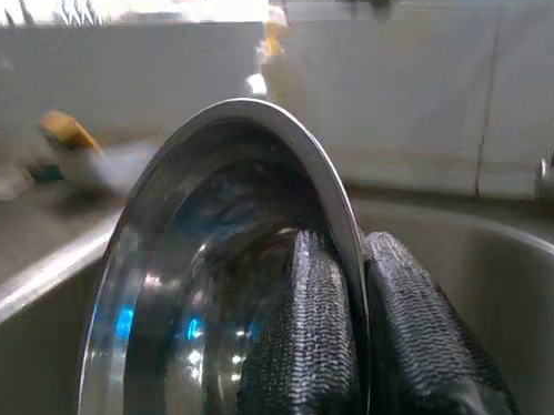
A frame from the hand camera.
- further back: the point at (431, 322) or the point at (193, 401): The point at (193, 401)
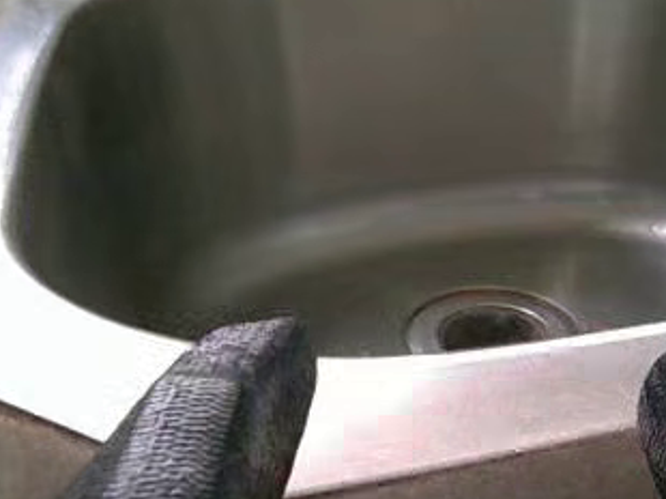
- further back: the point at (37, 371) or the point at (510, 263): The point at (510, 263)
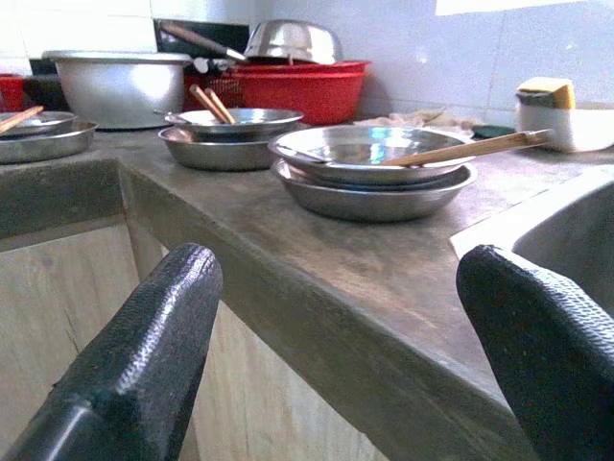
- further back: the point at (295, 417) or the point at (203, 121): The point at (203, 121)
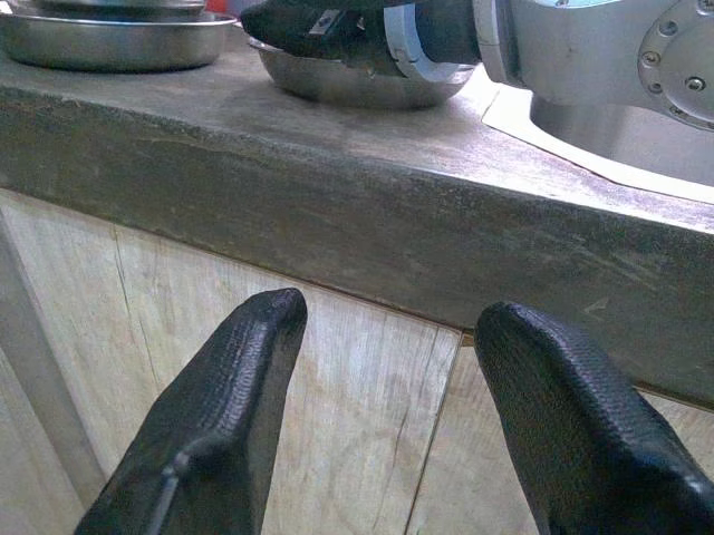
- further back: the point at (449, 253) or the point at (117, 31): The point at (117, 31)
